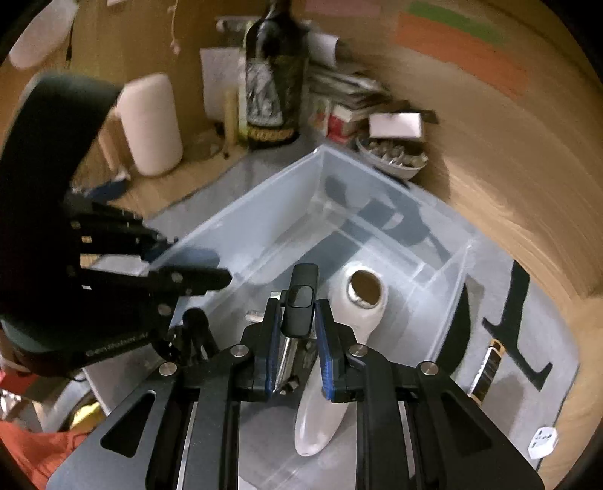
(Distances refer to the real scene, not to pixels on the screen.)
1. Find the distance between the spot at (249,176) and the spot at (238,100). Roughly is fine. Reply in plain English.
~14 cm
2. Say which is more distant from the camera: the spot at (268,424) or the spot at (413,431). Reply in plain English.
Looks like the spot at (268,424).
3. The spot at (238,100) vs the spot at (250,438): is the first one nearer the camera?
No.
